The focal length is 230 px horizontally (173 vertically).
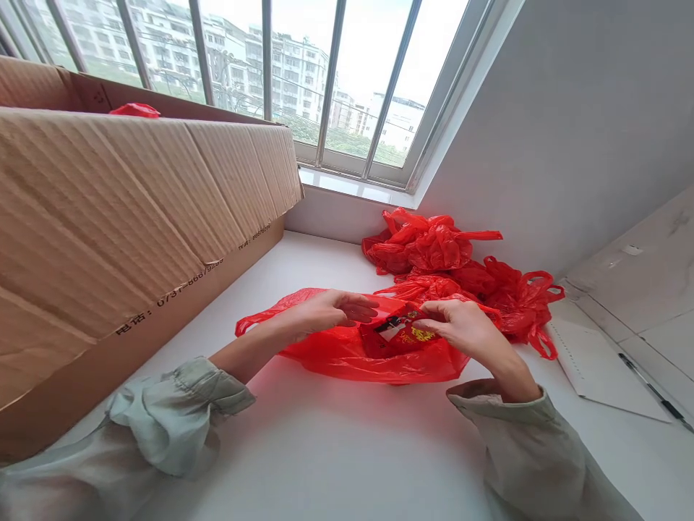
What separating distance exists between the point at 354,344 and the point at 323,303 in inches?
5.12

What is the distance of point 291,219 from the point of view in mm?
606

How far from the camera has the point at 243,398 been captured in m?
0.204

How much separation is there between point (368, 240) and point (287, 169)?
0.248 meters

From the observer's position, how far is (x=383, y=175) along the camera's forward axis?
0.714 m

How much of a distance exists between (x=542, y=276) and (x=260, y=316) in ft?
1.676

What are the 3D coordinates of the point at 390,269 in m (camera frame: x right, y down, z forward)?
(0.098, 0.026, 0.504)

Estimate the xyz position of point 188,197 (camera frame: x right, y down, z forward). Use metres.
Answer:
(-0.131, -0.070, 0.221)

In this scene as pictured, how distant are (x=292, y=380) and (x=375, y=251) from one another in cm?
34.4

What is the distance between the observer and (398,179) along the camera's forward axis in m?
0.672

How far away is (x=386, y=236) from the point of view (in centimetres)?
54.1

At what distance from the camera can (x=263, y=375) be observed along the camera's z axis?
0.263 metres

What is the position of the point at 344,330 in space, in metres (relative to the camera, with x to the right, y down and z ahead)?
(-0.002, 0.138, 0.347)

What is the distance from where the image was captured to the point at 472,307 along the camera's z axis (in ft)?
0.774

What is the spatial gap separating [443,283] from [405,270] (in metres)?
0.112

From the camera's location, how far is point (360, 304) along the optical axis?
31.7cm

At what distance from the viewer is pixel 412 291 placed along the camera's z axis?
0.414 meters
